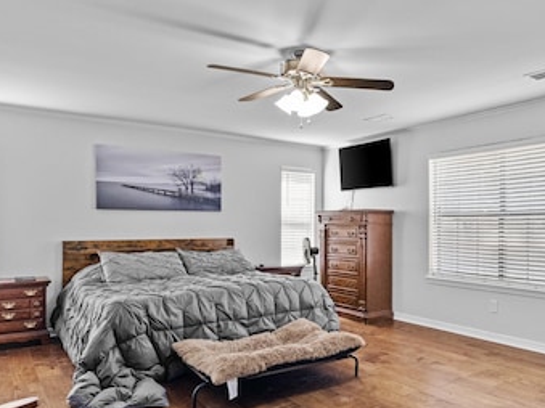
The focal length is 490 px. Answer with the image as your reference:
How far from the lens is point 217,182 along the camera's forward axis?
270 inches

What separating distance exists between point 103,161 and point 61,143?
438 millimetres

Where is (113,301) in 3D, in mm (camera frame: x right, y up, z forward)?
(-1190, -764, 4039)

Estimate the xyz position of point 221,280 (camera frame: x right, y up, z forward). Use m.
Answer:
(-0.49, -0.77, 5.02)

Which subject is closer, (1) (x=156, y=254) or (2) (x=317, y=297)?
(2) (x=317, y=297)

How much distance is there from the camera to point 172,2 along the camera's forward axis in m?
3.00

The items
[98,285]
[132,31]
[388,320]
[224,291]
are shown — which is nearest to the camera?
[132,31]

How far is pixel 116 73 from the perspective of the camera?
438 cm

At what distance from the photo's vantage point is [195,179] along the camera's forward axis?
22.1 ft

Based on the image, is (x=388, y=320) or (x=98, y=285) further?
(x=388, y=320)

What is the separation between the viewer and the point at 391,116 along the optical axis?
5.51 meters

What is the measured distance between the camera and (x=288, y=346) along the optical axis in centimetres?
366

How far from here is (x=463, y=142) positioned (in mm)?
5361

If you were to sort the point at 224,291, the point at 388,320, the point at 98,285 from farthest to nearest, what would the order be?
1. the point at 388,320
2. the point at 98,285
3. the point at 224,291

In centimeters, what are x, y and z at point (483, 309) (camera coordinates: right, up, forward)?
(230, -115, 500)

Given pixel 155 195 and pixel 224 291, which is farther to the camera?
pixel 155 195

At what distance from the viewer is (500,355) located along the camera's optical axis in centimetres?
426

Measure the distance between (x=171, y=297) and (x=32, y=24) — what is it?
208 centimetres

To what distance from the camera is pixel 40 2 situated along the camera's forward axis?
3.12 meters

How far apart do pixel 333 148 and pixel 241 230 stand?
6.28 feet

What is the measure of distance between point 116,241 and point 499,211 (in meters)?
4.40

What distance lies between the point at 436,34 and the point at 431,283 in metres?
3.42

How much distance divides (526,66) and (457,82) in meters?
0.62
